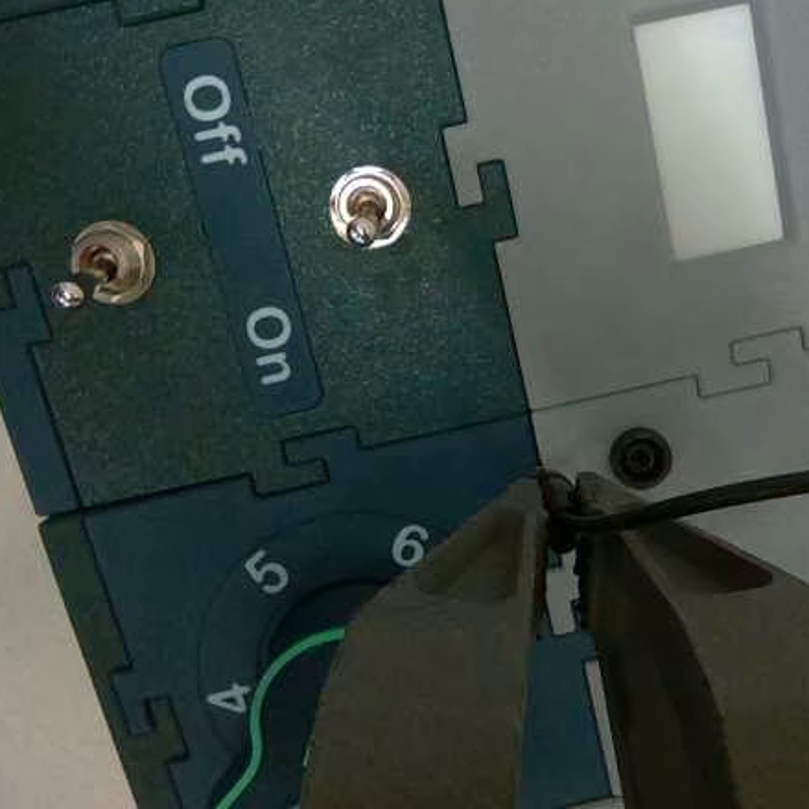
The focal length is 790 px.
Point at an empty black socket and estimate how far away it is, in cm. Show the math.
Location: (642, 457)
Edge pixels: (609, 458), (671, 458)
Size in the image = 671 - 609 = 62 px
Physical size ≈ 1.4 cm
Distance from the camera = focal length * physical size / size in the image = 790 * 1.4 / 62 = 17.8 cm
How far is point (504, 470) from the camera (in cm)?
17.3
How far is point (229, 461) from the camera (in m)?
0.168
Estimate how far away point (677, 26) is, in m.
0.159
